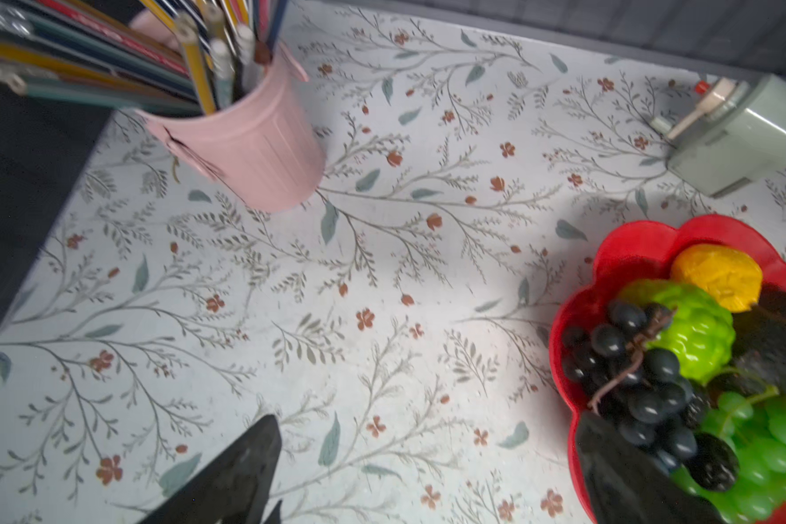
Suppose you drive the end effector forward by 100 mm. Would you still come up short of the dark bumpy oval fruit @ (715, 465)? No
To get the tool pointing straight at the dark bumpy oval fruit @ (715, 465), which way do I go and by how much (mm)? 175 to the right; 97 down
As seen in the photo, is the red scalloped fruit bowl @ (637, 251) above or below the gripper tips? Above
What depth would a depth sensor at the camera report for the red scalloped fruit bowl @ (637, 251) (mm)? 252
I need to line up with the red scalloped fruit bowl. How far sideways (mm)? 181 to the right
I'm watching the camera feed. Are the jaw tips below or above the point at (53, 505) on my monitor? Above
